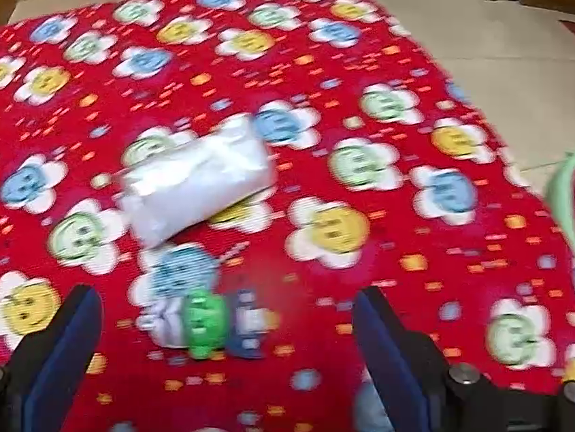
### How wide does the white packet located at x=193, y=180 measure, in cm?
3.3 centimeters

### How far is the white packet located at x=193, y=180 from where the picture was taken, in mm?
175 millimeters

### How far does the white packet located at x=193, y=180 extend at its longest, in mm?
70 millimeters

